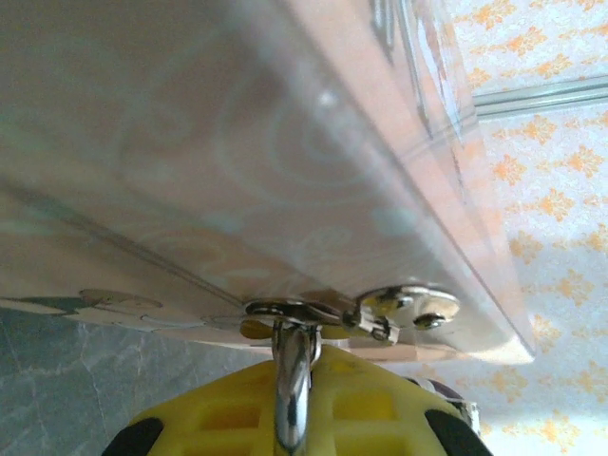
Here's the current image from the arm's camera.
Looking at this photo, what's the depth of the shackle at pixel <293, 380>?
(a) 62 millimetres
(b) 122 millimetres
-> a
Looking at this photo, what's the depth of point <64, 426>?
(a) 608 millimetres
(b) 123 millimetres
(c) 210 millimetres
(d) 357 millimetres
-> b
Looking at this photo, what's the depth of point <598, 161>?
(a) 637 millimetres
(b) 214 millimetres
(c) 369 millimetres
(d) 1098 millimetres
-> a
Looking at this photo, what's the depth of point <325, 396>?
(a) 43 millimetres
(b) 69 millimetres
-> b
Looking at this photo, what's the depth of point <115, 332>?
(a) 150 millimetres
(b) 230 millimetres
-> a
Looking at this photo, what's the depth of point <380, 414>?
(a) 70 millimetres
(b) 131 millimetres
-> a
